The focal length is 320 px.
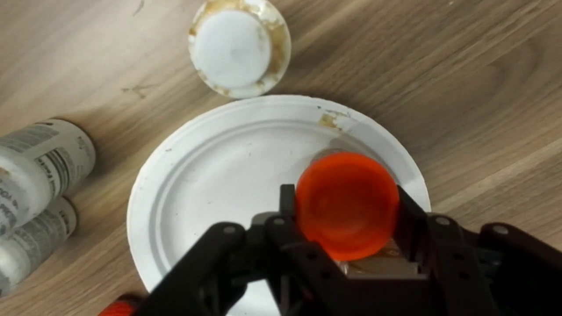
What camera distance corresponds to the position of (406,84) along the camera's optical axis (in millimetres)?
211

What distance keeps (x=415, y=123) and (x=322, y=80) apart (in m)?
0.071

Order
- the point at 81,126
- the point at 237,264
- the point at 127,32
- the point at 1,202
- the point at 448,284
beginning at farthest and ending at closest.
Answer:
the point at 81,126, the point at 127,32, the point at 1,202, the point at 237,264, the point at 448,284

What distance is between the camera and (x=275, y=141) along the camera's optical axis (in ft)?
0.728

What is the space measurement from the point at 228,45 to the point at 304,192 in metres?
0.073

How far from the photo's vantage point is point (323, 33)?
198 mm

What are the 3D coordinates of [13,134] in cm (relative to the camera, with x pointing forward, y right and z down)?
(18.5, -15.4, -1.5)

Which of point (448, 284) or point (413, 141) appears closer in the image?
point (448, 284)

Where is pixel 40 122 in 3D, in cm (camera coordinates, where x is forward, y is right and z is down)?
(20.6, -15.4, -2.4)

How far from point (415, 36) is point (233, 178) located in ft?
0.498

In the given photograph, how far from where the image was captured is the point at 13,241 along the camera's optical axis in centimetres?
19.2

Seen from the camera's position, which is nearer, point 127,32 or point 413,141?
point 127,32

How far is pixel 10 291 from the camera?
0.193m

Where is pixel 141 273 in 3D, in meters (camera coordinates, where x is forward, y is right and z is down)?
(0.243, -0.106, 0.086)

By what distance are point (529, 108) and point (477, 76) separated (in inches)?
1.77

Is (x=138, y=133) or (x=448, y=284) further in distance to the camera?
(x=138, y=133)

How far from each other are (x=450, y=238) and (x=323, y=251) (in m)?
0.048

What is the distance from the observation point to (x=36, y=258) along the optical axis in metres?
0.205

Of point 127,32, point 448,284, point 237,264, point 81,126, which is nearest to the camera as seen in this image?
point 448,284

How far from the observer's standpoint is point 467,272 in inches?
3.52

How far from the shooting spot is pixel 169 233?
0.803 feet

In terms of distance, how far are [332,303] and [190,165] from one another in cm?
16.4

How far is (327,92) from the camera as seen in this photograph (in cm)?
21.2
